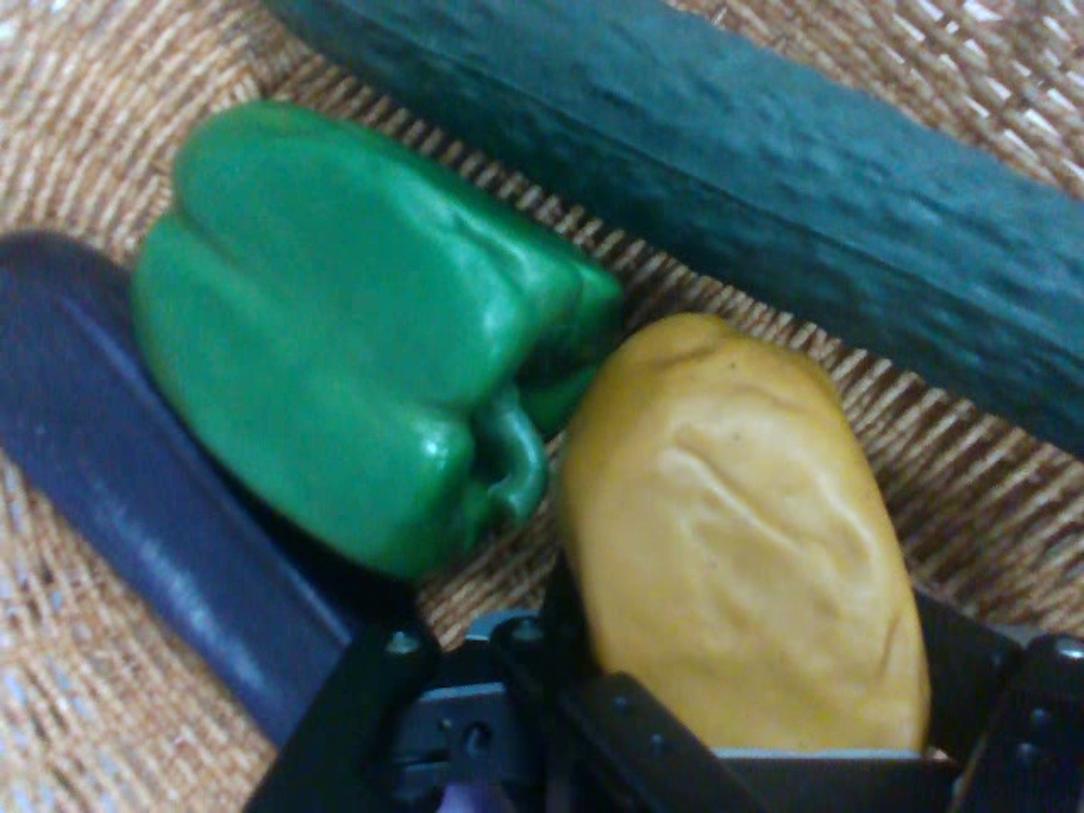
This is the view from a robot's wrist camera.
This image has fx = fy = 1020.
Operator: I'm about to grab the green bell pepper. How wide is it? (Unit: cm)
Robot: approx. 7.9 centimeters
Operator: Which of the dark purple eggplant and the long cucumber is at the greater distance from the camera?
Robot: the dark purple eggplant
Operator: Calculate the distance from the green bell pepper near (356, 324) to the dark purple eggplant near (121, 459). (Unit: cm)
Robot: approx. 5.7 centimeters
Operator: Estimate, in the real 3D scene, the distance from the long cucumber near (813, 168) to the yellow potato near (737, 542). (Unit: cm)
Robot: approx. 6.5 centimeters
